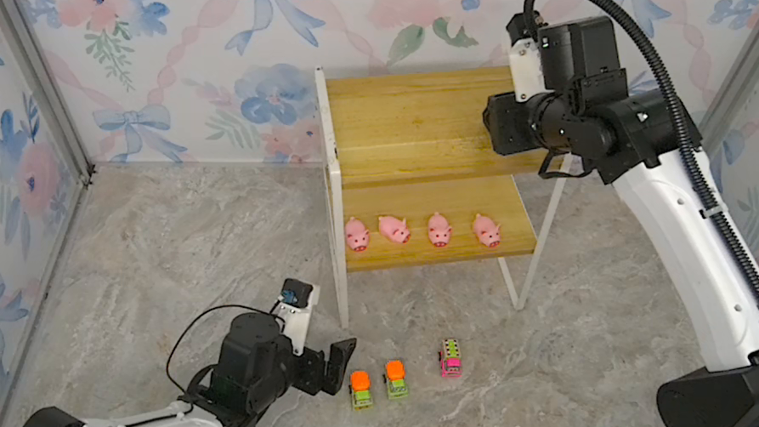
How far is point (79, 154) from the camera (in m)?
1.212
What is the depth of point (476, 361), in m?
0.968
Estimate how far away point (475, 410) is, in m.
0.922
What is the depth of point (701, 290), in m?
0.511
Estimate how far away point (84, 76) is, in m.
1.099
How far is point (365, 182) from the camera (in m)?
0.757
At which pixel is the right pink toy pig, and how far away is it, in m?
(486, 230), 0.897 m
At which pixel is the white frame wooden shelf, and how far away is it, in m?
(417, 180), 0.768 m
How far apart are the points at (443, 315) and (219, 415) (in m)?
0.454
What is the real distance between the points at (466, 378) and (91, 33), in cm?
81.3
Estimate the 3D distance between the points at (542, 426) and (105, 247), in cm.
77.3
